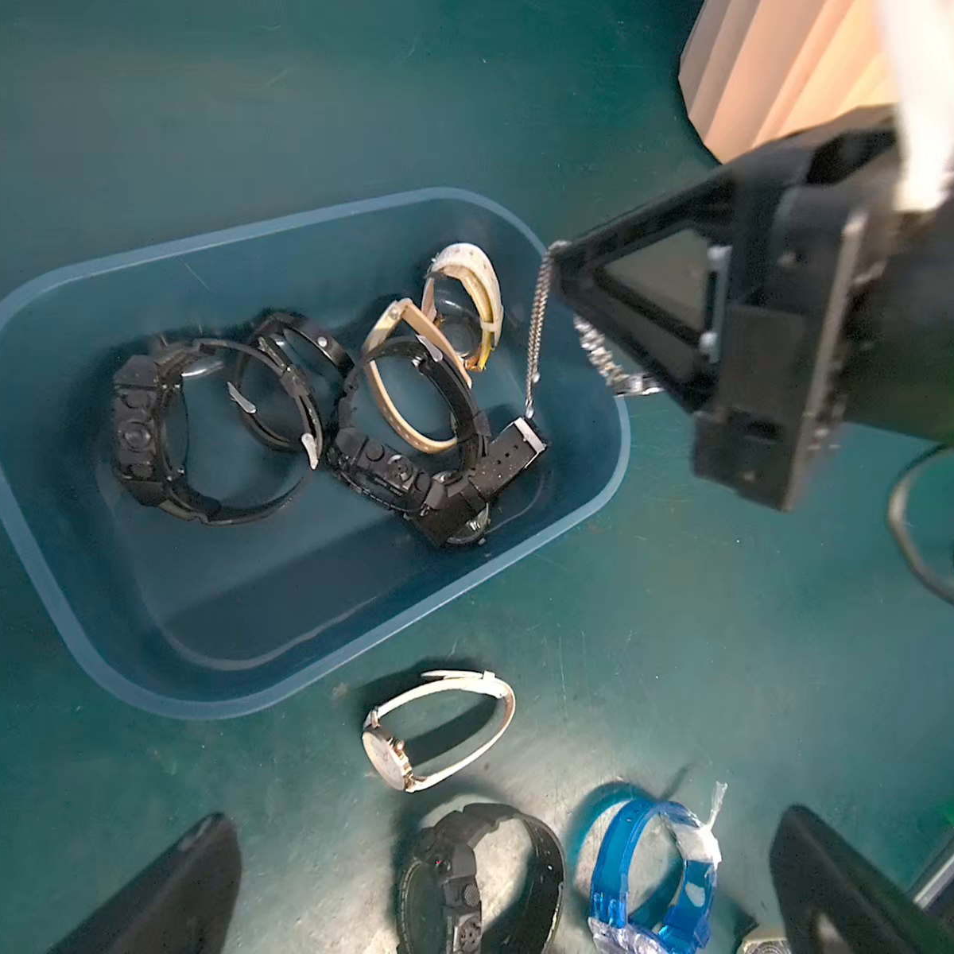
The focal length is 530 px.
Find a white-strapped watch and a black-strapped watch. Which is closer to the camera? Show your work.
White-strapped watch: at (444, 680), depth: about 25.8 cm
Black-strapped watch: at (439, 905), depth: about 21.1 cm
Comparison: 21.1 < 25.8
Answer: black-strapped watch
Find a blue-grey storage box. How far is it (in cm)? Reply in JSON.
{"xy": [206, 621], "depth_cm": 23.2}
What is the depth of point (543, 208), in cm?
35.4
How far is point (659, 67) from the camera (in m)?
0.43
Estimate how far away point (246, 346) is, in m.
0.23
